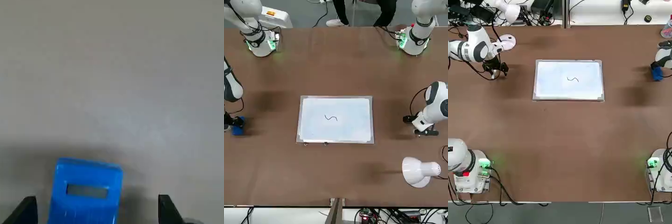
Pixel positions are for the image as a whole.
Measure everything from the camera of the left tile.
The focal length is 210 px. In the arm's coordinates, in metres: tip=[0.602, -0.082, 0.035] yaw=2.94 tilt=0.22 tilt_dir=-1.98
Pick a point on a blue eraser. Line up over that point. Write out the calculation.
Blue eraser: at (82, 205)
Going straight down, the gripper lands at: (99, 197)
Error right in the picture ~ -0.013 m
Error up in the picture ~ -0.004 m
Picture right, in the arm's axes = (cos(yaw), sin(yaw)) = (cos(2.94), sin(2.94)) = (-0.980, 0.200)
Picture up, in the arm's axes = (-sin(yaw), cos(yaw)) = (-0.200, -0.980)
Move = error right * picture right + error up * picture up = -0.013 * (-0.980, 0.200) + (-0.004) * (-0.200, -0.980) = (0.014, 0.001) m
New position = tip + move = (0.602, -0.082) + (0.014, 0.001) = (0.616, -0.081) m
Length of the move = sqrt(0.014**2 + 0.001**2) = 0.014 m
Lined up before moving (within 0.02 m)? 0.014 < 0.02, so yes
